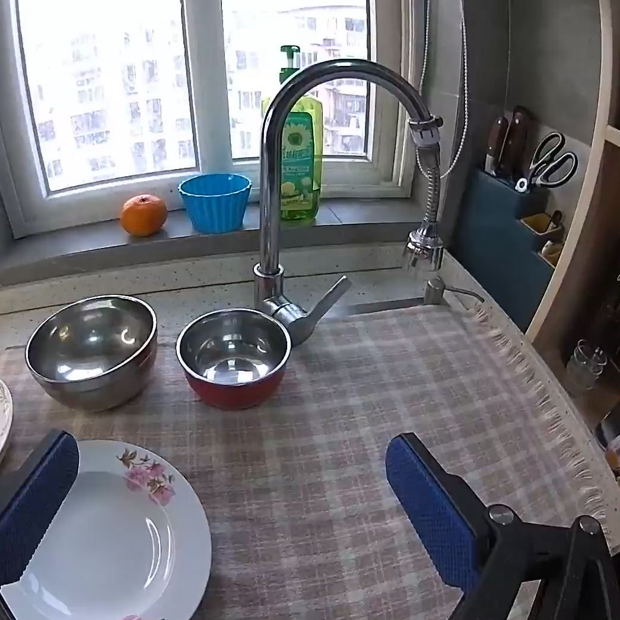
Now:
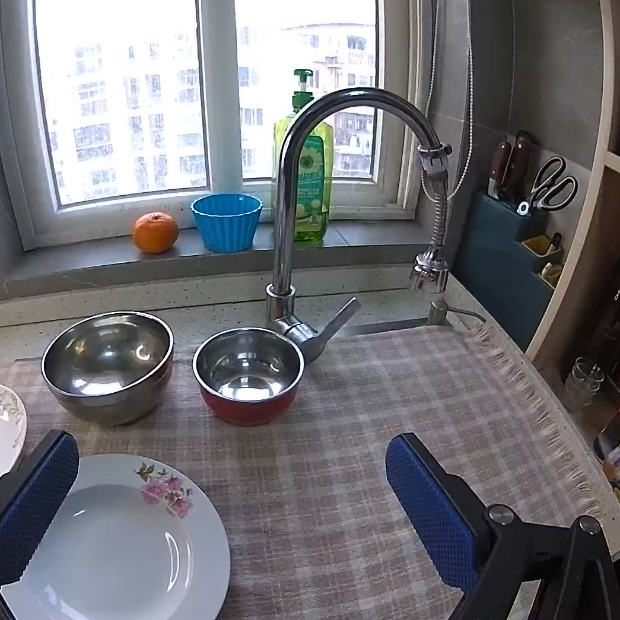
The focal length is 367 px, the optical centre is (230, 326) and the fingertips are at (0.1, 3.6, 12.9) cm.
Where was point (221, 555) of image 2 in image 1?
[202, 545]
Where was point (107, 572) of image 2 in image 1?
[90, 561]
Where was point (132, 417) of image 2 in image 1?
[116, 403]
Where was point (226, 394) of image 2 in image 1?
[212, 377]
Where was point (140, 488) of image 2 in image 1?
[123, 475]
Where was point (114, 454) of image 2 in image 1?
[98, 441]
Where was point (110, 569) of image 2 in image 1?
[92, 557]
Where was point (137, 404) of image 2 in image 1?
[121, 389]
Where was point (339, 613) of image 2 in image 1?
[325, 606]
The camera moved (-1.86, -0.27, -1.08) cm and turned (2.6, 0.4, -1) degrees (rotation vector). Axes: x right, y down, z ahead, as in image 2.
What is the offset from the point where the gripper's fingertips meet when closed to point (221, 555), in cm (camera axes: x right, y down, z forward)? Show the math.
Match in image 1: (202, 545)
Lens distortion: too large to triangulate
Depth by eye ~ 24.0 cm
Right of the camera ~ -0.7 cm
Down from the camera ~ 17.4 cm
From the fingertips = (right, down, depth) - fingertips = (-0.7, 17.4, 24.0) - (0.1, 3.6, 12.9) = (-0.8, 13.8, 11.1) cm
Would the fingertips close on that exact spot? no
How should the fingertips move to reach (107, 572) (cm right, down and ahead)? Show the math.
Match in image 1: (90, 561)
Lens distortion: too large to triangulate
Depth by eye ~ 24.1 cm
Right of the camera ~ -10.1 cm
Down from the camera ~ 20.3 cm
From the fingertips = (right, down, depth) - fingertips = (-10.1, 20.3, 24.1) - (0.1, 3.6, 12.9) = (-10.2, 16.7, 11.2) cm
Would the fingertips close on that exact spot? no
